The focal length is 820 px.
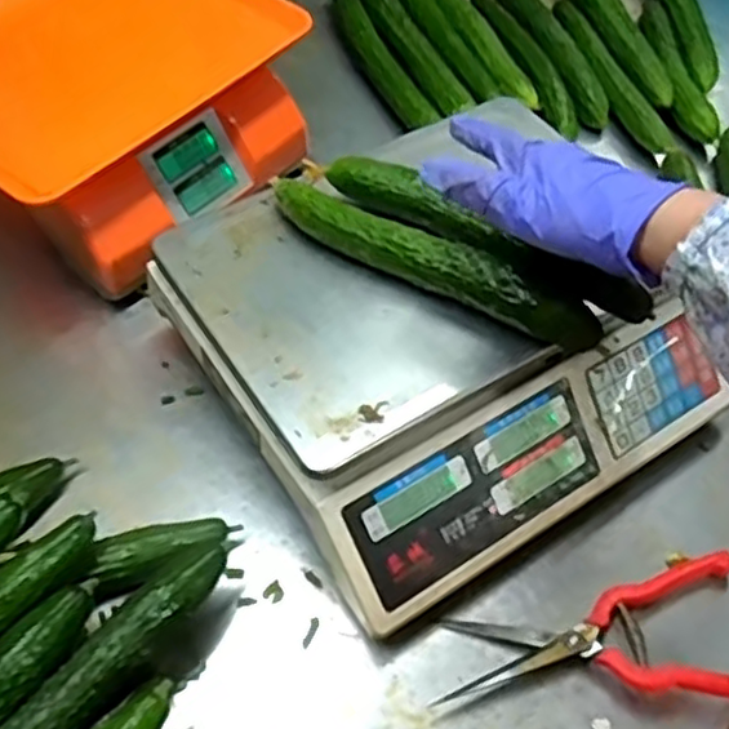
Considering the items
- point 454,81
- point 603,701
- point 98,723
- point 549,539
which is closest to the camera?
point 98,723

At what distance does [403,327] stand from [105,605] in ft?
0.879

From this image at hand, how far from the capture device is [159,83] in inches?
26.95

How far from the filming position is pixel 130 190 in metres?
0.663

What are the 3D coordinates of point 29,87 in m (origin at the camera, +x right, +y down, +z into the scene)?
(-0.263, -0.217, 0.665)

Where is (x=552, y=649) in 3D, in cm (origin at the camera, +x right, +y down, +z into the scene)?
(11.9, 18.1, 51.2)

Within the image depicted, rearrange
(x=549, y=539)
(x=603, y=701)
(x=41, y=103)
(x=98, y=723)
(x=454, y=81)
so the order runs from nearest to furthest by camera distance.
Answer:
(x=98, y=723), (x=603, y=701), (x=549, y=539), (x=41, y=103), (x=454, y=81)

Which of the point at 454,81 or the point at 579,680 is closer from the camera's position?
the point at 579,680

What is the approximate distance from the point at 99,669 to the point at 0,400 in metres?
0.274

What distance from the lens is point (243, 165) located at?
0.716 m

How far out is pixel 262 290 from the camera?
0.554 metres

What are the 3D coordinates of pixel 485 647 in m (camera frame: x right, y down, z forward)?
(0.080, 0.186, 0.534)

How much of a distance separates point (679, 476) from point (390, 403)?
0.258m

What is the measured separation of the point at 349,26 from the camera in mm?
871

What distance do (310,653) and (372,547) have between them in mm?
88

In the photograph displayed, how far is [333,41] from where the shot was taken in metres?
0.887

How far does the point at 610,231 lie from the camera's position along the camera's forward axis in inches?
16.46

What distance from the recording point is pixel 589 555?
574 mm

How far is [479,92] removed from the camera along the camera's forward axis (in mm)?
810

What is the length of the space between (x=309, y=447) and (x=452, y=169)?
180 mm

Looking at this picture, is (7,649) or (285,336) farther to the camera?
(285,336)

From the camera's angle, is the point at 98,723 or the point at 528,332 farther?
the point at 528,332

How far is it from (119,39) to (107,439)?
1.110 feet
